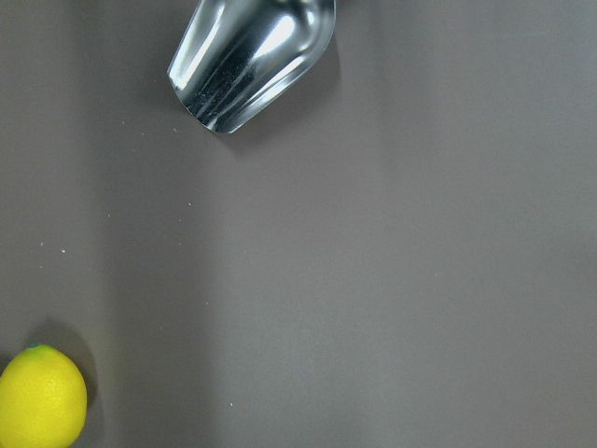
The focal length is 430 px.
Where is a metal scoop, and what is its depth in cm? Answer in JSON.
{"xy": [245, 50], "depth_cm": 33.0}
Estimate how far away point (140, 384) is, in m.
0.382
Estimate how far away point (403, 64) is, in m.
0.350
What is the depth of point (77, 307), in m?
0.377
